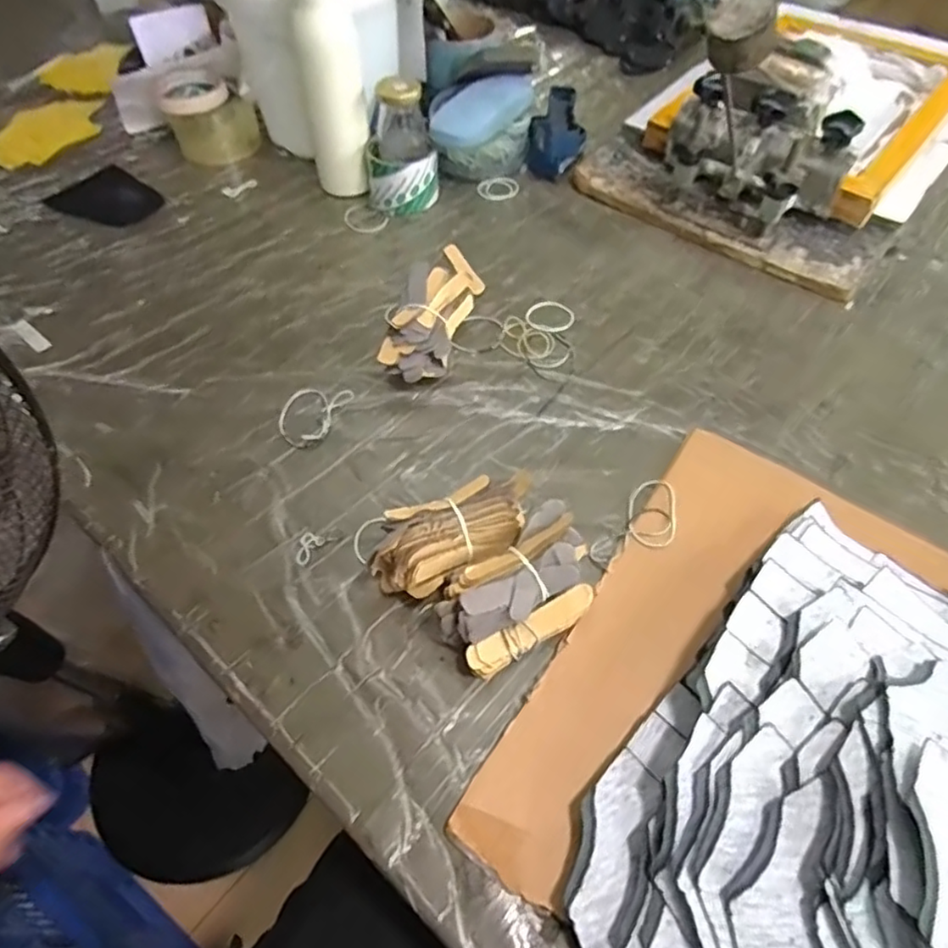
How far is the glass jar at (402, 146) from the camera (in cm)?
71.6
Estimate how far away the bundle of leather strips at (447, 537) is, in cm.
45.8
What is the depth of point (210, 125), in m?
0.767
